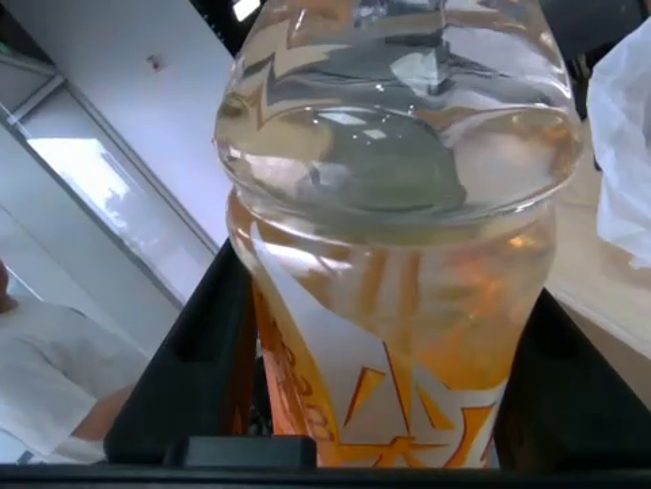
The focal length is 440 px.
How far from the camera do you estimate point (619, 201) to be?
45.7 cm

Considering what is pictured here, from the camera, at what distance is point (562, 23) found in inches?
30.24

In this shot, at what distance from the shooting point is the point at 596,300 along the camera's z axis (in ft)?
1.395

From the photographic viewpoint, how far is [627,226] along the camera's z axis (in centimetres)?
44.1

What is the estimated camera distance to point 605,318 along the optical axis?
403mm

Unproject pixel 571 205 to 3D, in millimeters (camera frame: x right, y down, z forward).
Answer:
(323, -51, 579)

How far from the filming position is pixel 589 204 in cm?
55.9

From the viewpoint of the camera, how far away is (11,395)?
806 millimetres

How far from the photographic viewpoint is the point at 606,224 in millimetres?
461

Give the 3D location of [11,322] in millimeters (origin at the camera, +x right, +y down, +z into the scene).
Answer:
(-630, 157, 892)

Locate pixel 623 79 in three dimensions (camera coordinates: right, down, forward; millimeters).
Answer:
(354, -196, 521)

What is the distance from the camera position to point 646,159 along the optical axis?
0.476m
